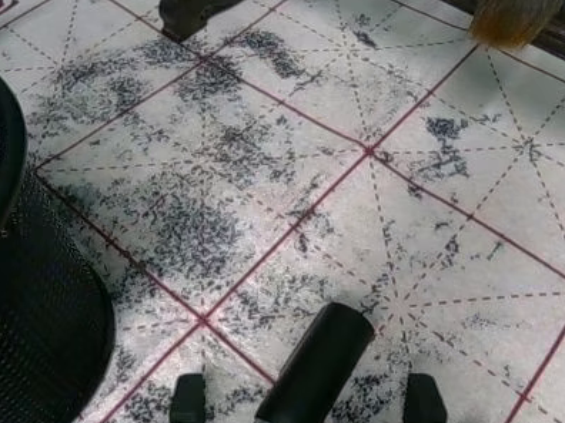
range to pixel (x=169, y=123) - 251 mm
depth at pixel (x=518, y=6) - 176 mm
pixel (x=441, y=359) depth - 191 mm
pixel (x=441, y=359) → pixel (x=338, y=131) length - 108 mm
